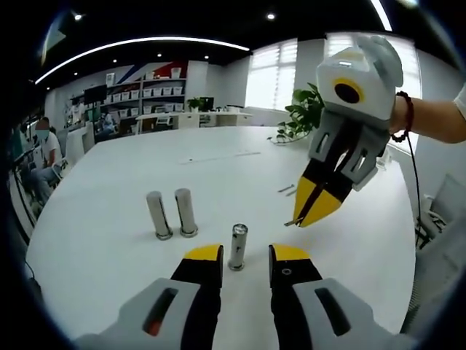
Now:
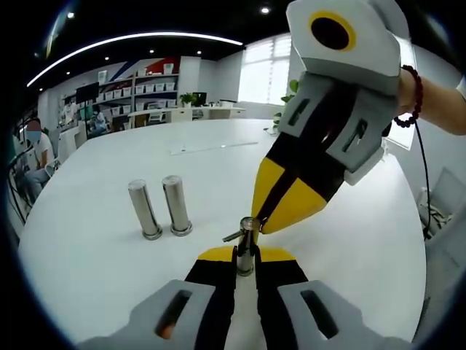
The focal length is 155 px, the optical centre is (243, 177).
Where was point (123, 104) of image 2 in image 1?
[131, 107]
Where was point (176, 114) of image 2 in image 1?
[183, 119]
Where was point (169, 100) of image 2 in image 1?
[176, 104]
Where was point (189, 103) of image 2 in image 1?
[196, 108]
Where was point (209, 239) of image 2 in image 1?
[211, 241]
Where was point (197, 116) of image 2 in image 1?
[204, 120]
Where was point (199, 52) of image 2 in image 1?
[206, 57]
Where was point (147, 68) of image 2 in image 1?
[155, 71]
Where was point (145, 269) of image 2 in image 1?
[158, 263]
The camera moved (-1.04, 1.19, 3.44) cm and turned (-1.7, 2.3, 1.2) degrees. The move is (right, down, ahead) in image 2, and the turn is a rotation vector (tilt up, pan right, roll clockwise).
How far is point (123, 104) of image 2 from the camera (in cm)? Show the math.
Same point in image 1: (131, 107)
Lens distortion: too large to triangulate
Depth by eye: about 324.9 cm
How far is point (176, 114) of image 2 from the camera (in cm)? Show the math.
Same point in image 1: (183, 119)
Lens distortion: too large to triangulate
Depth by eye: about 254.0 cm
